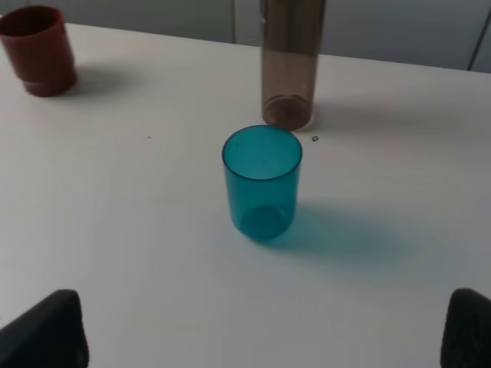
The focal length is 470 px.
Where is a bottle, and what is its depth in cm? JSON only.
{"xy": [291, 64], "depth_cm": 51.1}
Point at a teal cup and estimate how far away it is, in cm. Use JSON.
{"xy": [261, 183], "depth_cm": 38.3}
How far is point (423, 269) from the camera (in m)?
0.428
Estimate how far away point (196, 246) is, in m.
0.447
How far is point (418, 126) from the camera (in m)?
0.559
